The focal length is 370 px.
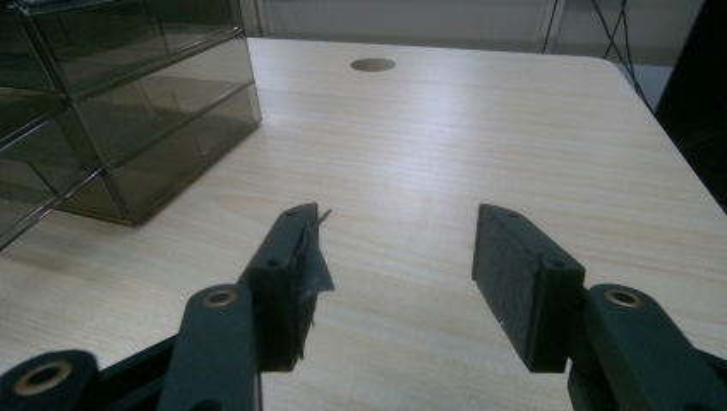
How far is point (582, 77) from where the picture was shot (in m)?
0.358

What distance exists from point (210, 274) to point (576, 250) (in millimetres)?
174

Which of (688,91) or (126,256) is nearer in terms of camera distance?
(126,256)

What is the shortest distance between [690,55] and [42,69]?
4.101 feet

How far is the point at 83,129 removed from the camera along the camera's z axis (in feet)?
0.517

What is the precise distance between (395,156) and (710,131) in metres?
1.086

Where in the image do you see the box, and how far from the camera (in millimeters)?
(129, 95), 179 millimeters

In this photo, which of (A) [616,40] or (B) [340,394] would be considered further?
(A) [616,40]

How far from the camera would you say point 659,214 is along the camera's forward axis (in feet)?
0.651

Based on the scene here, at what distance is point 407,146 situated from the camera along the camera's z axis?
261 mm

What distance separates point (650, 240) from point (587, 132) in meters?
0.116

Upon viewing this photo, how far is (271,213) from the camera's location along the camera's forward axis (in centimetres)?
21.3

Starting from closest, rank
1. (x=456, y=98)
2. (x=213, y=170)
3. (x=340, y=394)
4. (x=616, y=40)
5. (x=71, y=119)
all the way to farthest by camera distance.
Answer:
(x=340, y=394) → (x=71, y=119) → (x=213, y=170) → (x=456, y=98) → (x=616, y=40)

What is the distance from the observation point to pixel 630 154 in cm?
24.7

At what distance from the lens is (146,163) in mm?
197

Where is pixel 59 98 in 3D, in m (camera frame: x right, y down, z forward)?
(-0.123, -0.043, 0.150)

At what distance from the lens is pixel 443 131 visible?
278 mm

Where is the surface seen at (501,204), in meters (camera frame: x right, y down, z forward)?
(0.078, 0.000, 0.209)
